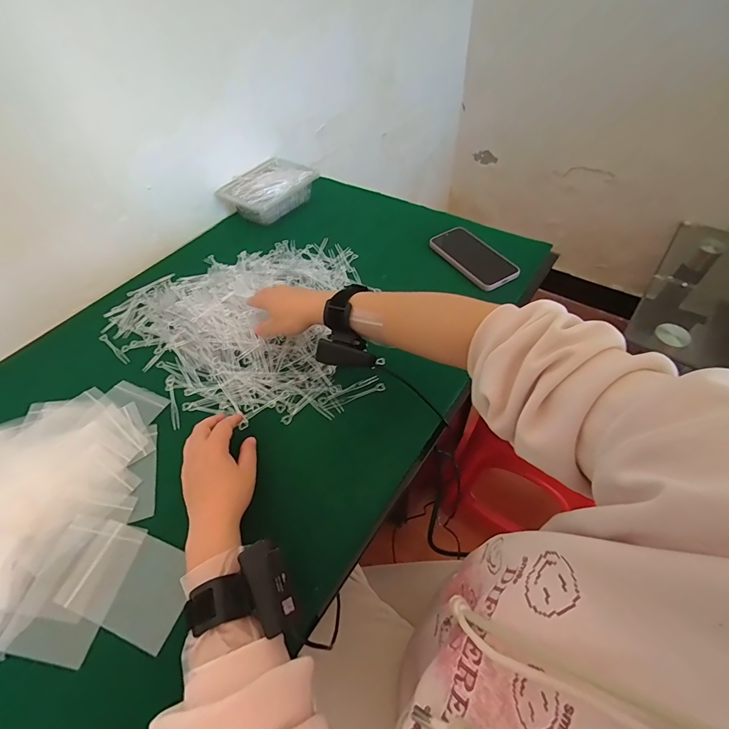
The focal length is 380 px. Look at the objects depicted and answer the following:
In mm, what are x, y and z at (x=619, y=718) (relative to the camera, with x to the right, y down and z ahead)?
(111, 155, 167)

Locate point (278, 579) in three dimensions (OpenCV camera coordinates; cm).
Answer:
(-7.3, 18.1, 32.3)

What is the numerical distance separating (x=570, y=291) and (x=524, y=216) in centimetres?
37.3

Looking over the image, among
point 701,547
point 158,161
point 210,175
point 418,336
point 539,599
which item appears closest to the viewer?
point 701,547

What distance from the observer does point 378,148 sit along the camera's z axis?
1092 millimetres

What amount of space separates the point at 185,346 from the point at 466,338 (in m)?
0.41

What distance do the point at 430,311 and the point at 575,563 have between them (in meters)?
0.23

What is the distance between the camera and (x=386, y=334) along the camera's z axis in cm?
42.3

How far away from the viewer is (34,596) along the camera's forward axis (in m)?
0.37

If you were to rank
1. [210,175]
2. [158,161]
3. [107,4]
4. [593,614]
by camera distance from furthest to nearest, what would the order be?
1. [210,175]
2. [158,161]
3. [107,4]
4. [593,614]

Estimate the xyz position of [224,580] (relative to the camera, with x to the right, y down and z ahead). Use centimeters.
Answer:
(-12.1, 18.6, 33.0)

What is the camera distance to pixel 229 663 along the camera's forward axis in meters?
0.29

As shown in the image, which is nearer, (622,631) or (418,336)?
(622,631)

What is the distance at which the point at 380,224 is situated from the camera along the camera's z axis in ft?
2.56

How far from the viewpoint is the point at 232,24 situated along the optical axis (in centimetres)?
67.3

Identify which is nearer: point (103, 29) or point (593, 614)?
point (593, 614)

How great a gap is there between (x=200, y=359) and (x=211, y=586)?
317 mm

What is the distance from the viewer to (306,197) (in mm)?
799

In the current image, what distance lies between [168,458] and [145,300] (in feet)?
1.01

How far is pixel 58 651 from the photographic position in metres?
0.35

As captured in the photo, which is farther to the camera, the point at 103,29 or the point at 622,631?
the point at 103,29

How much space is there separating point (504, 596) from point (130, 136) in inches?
30.67

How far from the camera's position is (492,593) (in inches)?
11.09
